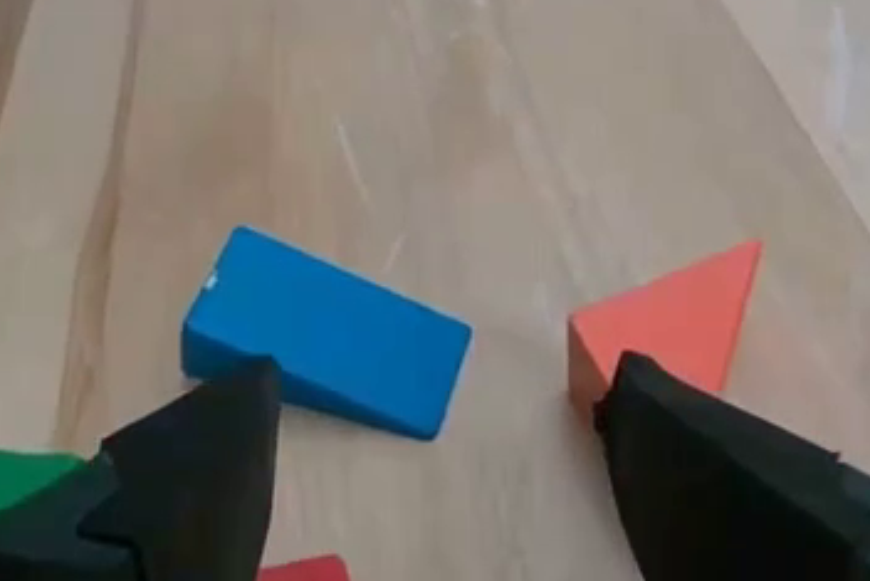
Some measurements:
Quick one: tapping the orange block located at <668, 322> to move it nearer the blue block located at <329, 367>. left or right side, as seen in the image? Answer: right
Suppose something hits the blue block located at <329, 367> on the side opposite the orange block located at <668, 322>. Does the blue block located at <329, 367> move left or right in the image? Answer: right
